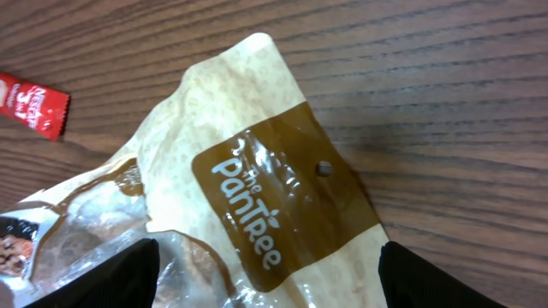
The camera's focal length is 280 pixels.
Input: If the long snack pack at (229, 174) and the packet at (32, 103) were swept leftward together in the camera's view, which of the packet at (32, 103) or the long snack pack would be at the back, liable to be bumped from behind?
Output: the long snack pack
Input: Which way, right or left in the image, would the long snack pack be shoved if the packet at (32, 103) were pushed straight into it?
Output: right
